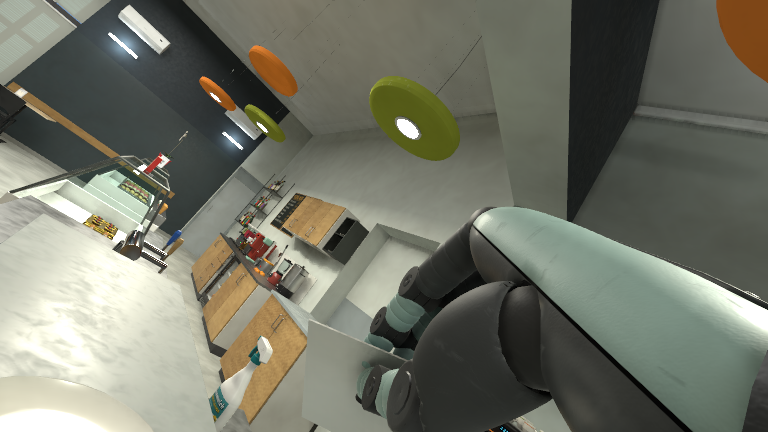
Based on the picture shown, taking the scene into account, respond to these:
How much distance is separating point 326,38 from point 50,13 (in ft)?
18.175

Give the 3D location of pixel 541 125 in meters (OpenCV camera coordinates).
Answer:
(0.903, -0.519, 1.904)

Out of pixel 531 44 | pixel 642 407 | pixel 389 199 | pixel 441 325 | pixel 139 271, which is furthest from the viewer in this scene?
pixel 389 199

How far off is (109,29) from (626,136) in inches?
346.54

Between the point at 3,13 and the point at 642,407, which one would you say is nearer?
the point at 642,407

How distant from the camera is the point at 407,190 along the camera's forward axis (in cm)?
425.9

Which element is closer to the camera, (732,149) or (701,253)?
(701,253)

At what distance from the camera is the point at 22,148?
6078 millimetres

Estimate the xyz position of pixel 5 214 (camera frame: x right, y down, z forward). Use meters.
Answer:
(-1.465, -0.006, 1.286)

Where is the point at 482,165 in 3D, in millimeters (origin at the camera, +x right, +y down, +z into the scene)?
(1074, -551, 3622)

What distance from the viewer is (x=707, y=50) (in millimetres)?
2352

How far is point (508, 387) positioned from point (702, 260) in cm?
301.4

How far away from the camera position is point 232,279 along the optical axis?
4.416 meters

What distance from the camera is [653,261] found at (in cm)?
6.3

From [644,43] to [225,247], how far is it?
5.763m

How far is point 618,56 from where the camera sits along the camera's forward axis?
2.027m

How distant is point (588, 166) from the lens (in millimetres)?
2438

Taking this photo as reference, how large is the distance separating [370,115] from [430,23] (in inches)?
104.85

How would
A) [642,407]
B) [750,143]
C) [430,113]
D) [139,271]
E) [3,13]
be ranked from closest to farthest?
[642,407], [139,271], [430,113], [750,143], [3,13]

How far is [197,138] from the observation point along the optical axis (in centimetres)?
757.5

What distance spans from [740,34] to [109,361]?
1.695 meters

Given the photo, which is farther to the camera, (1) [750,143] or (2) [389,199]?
(2) [389,199]

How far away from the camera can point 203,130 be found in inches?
299.86
